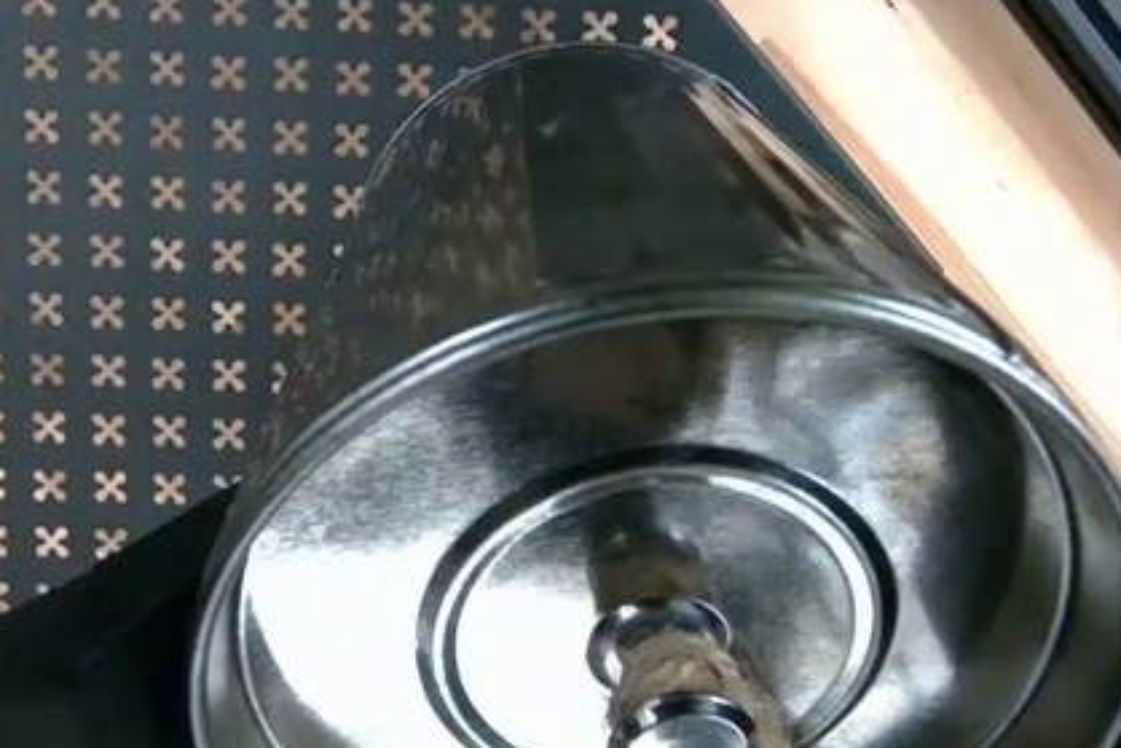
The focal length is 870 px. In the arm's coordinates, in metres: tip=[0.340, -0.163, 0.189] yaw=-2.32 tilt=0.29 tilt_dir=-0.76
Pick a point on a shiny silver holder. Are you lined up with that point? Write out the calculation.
Shiny silver holder: pixel (647, 529)
Where the gripper would land: (637, 495)
Gap right in the picture ≈ -0.002 m
Gap up in the picture ≈ 0.004 m
Picture right, in the arm's axes = (cos(yaw), sin(yaw)) = (cos(-2.32), sin(-2.32)) = (-0.681, -0.732)
Picture up, in the arm's axes = (-sin(yaw), cos(yaw)) = (0.732, -0.681)
Move = gap right * picture right + gap up * picture up = -0.002 * (-0.681, -0.732) + 0.004 * (0.732, -0.681) = (0.004, -0.001) m
Target = tip + move = (0.340, -0.163) + (0.004, -0.001) = (0.344, -0.164) m
Distance to move = sqrt(0.004^2 + (-0.001)^2) = 0.004 m
Lined up (within 0.02 m)? 0.004 < 0.02, so yes
